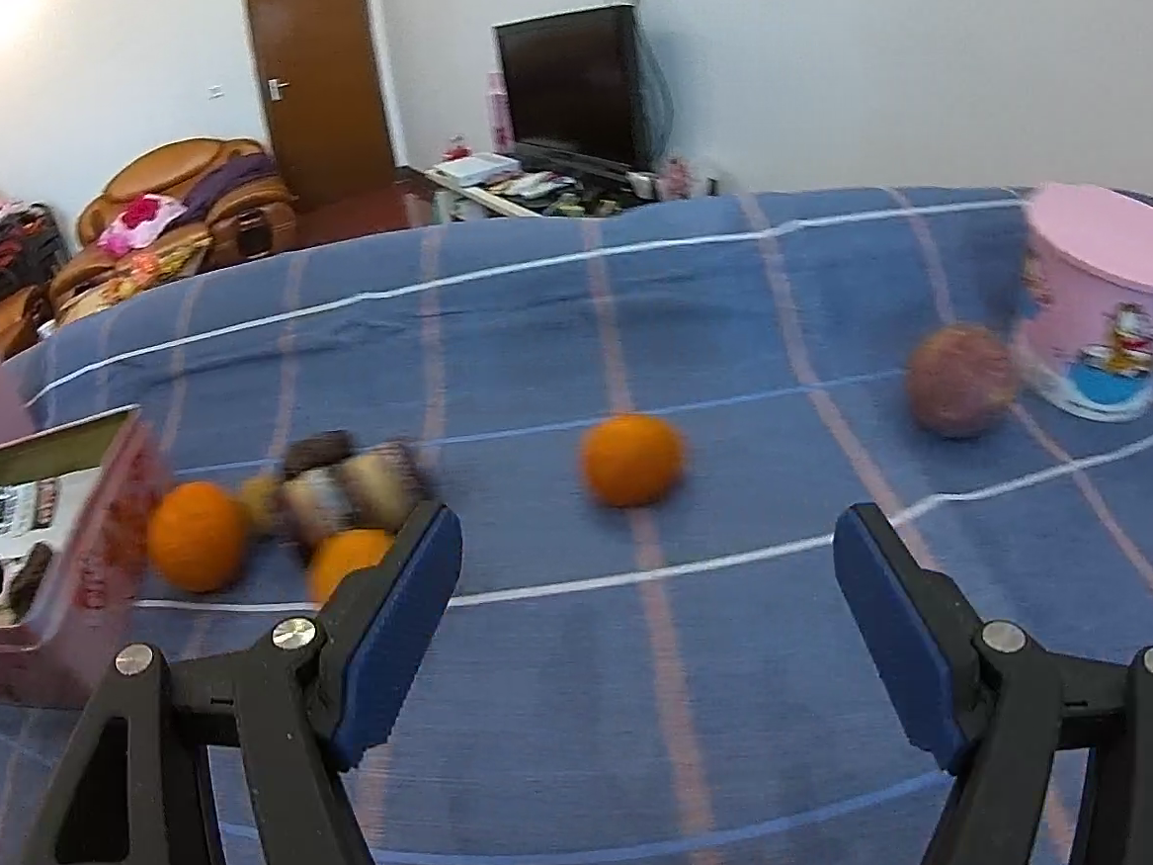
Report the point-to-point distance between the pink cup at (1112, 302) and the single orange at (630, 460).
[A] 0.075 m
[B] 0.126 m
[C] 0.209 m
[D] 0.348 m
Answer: C
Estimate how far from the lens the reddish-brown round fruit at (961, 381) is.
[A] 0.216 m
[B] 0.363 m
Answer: A
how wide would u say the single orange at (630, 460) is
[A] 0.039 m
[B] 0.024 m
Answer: A
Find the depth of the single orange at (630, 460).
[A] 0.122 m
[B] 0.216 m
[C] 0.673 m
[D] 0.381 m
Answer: B
